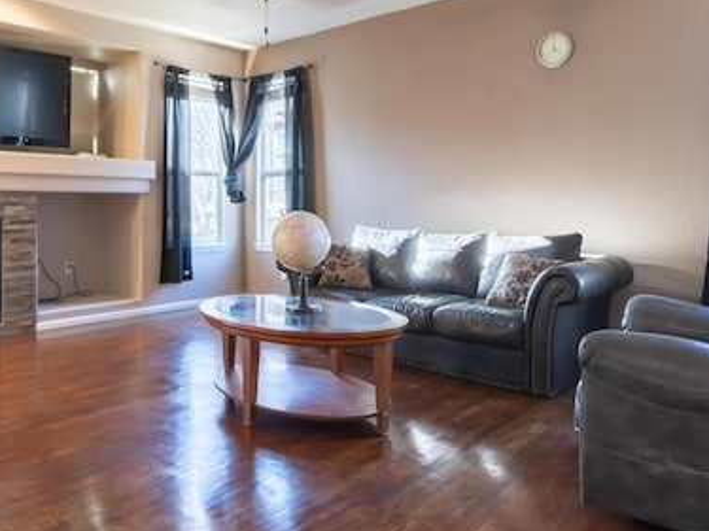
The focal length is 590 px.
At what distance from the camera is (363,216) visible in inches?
212

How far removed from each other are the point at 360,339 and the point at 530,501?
3.07 ft

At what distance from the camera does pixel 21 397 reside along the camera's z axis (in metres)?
3.28

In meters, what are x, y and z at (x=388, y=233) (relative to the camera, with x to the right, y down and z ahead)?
(0.27, -0.27, 4.70)

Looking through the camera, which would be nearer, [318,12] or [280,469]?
[280,469]

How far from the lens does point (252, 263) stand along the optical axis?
639 cm

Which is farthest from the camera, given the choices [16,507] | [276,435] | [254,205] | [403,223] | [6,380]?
[254,205]

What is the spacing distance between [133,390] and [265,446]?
115cm

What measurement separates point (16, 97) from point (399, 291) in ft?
11.8

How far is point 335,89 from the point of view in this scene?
544 centimetres

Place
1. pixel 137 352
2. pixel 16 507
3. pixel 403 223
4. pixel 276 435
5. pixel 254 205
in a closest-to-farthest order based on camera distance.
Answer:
pixel 16 507 < pixel 276 435 < pixel 137 352 < pixel 403 223 < pixel 254 205

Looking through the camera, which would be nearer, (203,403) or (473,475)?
(473,475)

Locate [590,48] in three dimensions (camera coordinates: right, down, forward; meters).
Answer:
(1.60, -1.48, 3.89)

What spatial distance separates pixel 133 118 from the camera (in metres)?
5.39

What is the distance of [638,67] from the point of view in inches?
146

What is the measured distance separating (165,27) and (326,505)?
4745mm

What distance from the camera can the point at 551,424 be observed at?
299cm

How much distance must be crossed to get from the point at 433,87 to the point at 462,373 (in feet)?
7.79

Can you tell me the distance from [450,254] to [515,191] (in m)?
0.70

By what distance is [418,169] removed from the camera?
493 centimetres

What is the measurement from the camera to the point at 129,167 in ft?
17.1

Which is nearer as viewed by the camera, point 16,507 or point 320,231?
point 16,507

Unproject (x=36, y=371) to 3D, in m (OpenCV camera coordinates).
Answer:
(-2.03, 0.66, 3.78)
